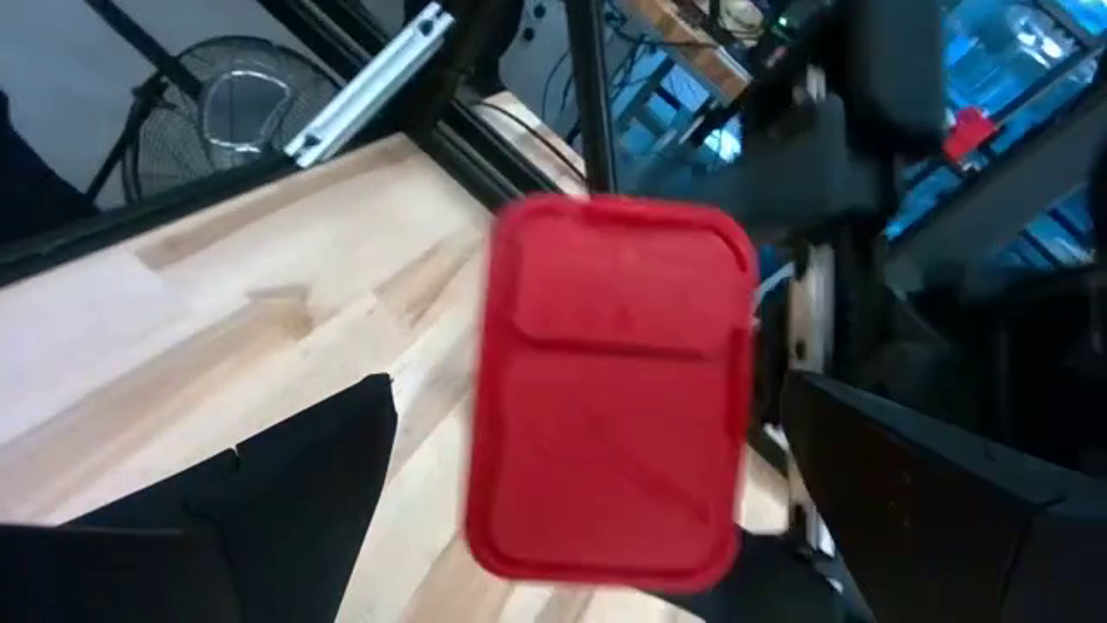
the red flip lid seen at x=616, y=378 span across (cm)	4.7
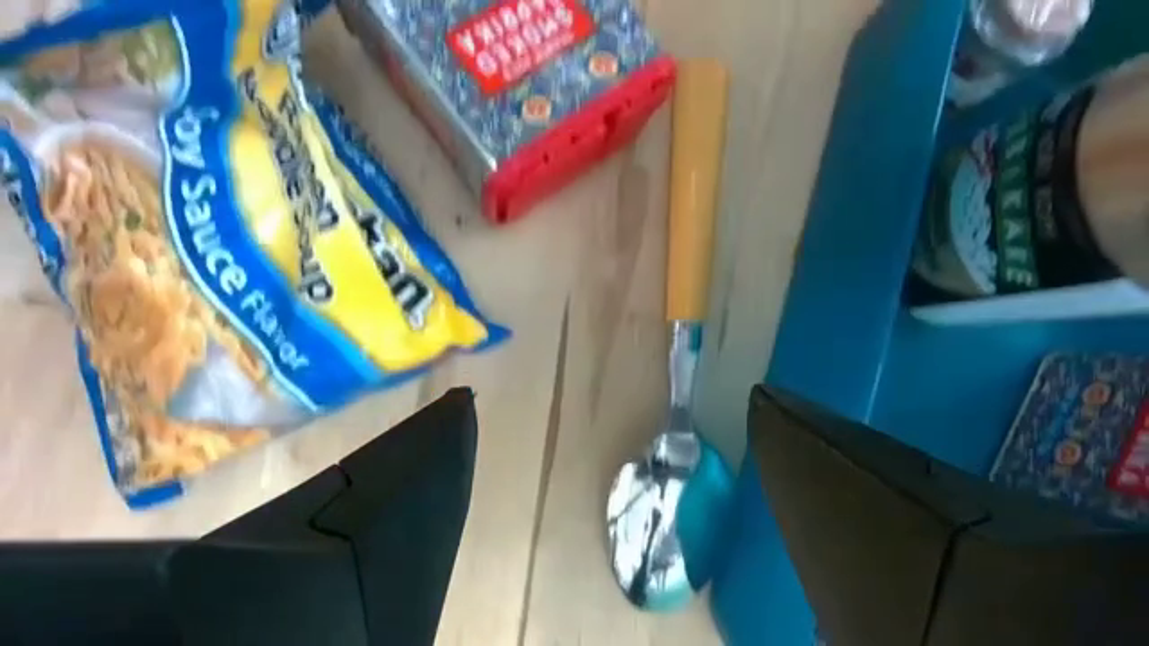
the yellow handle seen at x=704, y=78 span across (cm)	1.6
